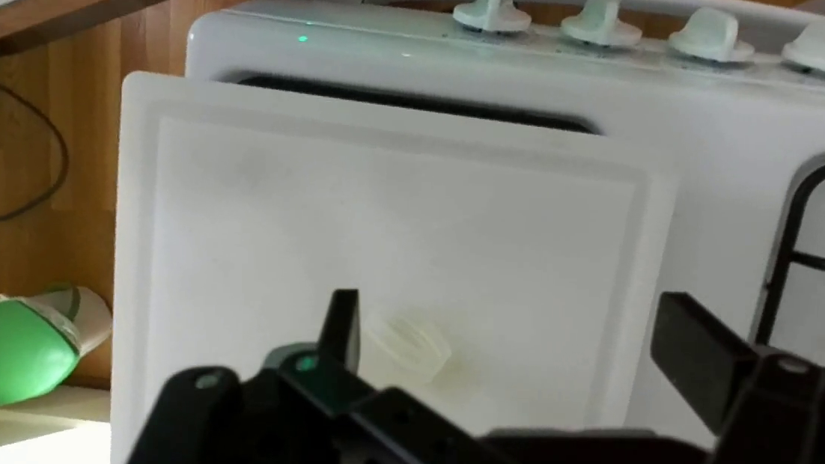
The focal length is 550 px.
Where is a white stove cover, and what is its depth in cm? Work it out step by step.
Position in the image: (489, 222)
Edges: (116, 270), (655, 288)
Span in pixels = sqrt((655 - 116)^2 + (288 - 270)^2) = 539 px
Physical span: about 28.8 cm
Distance = focal length * physical span / span in pixels = 550 * 28.8 / 539 = 29.4 cm
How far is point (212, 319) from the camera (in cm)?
30.4
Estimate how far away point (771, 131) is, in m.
0.298
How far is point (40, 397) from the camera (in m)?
1.361
